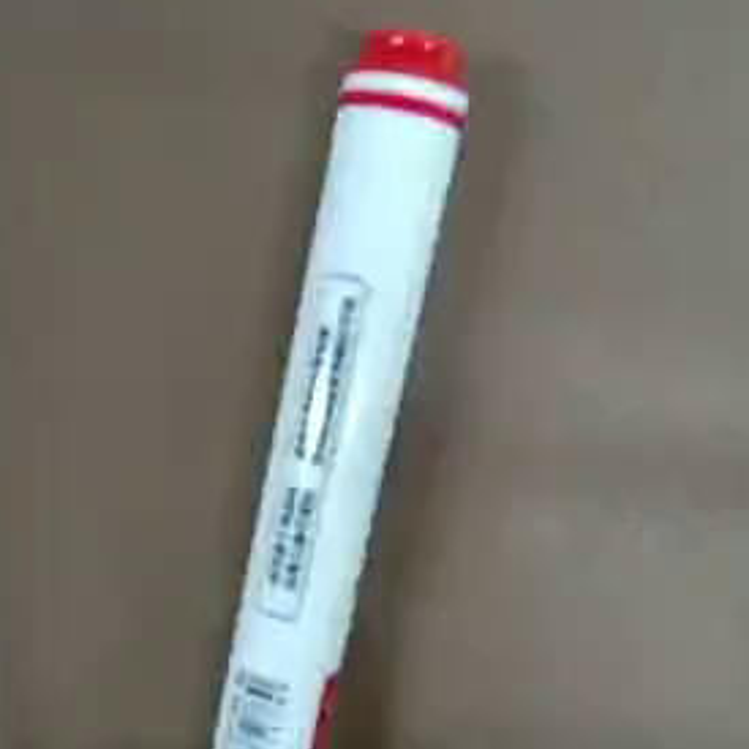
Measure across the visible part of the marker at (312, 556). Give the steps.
Physical size ≈ 1.3 cm
Endpoints: (251, 544), (360, 566)
Size in pixels = √((360 − 251)² + (566 − 544)²) = 111 px
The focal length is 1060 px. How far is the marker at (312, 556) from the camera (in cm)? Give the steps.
Depth = focal length × physical size ÷ size in pixels = 1060 × 1.3 ÷ 111 = 12.4 cm
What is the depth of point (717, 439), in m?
0.138
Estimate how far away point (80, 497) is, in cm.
13.8
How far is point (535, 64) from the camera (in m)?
0.129
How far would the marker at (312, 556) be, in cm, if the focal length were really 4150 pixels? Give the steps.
Depth = focal length × physical size ÷ size in pixels = 4150 × 1.3 ÷ 111 = 48.6 cm
